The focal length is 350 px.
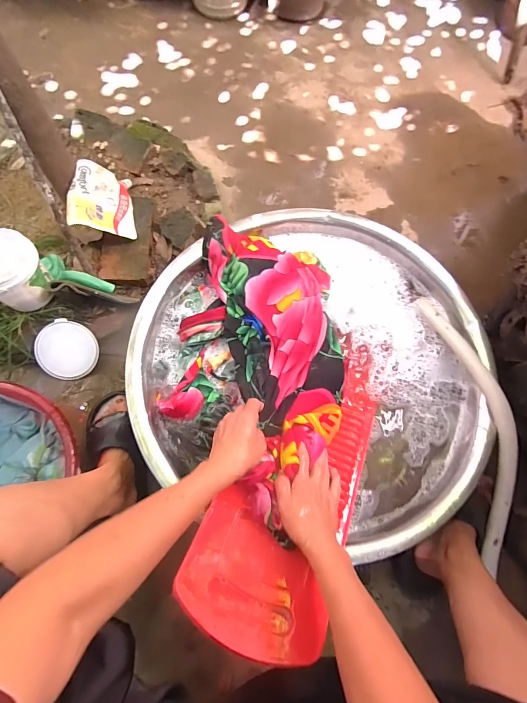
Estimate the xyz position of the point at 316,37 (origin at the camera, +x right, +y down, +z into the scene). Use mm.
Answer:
(172, -1021, 1144)

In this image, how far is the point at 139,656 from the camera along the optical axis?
602 mm

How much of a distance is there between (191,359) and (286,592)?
0.387 meters

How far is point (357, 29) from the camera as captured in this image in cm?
115.0

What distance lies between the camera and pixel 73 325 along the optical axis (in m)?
0.746

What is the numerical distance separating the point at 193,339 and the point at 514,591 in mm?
786

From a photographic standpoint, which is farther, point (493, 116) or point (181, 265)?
point (493, 116)

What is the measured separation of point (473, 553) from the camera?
1.942 feet

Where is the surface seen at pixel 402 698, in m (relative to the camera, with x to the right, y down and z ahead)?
(0.112, 0.280, 0.288)

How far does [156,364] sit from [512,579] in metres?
0.803

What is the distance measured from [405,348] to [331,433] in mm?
232

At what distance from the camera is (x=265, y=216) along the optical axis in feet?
2.346

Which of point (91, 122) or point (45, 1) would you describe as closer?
point (91, 122)

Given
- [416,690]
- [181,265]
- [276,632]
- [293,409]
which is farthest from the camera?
[181,265]

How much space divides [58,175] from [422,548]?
104.3cm

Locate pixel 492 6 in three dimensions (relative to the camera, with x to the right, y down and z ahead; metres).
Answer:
(0.744, -1.124, 1.149)

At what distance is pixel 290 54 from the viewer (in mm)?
1118

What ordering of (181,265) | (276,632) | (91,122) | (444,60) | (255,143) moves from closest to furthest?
(276,632) → (181,265) → (91,122) → (255,143) → (444,60)

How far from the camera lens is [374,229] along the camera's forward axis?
2.377 feet

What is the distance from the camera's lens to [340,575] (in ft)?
1.284

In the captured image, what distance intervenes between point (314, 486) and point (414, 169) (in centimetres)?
93.3

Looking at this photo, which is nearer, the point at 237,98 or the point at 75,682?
the point at 75,682

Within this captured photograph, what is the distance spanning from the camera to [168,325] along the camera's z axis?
2.214 ft
